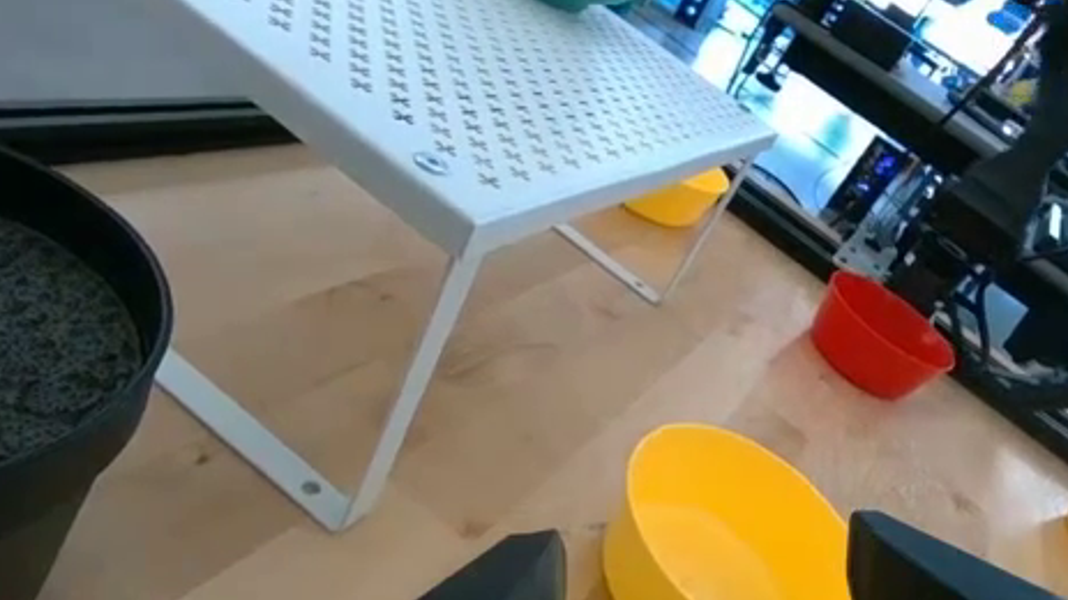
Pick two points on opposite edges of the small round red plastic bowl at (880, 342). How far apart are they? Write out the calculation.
Actual size ≈ 10.1 cm
Edges: (822, 304), (932, 377)
Size in pixels = √((932 - 822)² + (377 - 304)²) = 132 px
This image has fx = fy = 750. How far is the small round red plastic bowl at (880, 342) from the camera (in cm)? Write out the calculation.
Depth = focal length × actual size / size in pixels = 750 × 10.1 / 132 = 57.4 cm
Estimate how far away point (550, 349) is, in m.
0.420
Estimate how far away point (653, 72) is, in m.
0.408
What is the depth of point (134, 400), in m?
0.168
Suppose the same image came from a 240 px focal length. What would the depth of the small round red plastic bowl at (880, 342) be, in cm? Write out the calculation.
Depth = focal length × actual size / size in pixels = 240 × 10.1 / 132 = 18.4 cm
